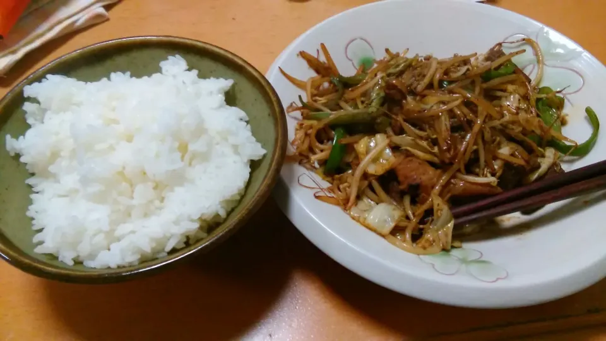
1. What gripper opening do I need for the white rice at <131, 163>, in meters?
Approximately 0.113 meters.
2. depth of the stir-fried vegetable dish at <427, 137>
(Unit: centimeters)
Approximately 33.9 centimeters.
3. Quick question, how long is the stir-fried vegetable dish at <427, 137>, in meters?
Approximately 0.174 meters.
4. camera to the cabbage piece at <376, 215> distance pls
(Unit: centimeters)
Approximately 32.3 centimeters.
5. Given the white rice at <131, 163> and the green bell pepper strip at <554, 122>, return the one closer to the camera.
The white rice.
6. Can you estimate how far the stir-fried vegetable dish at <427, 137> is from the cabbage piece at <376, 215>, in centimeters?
Approximately 5.5 centimeters.
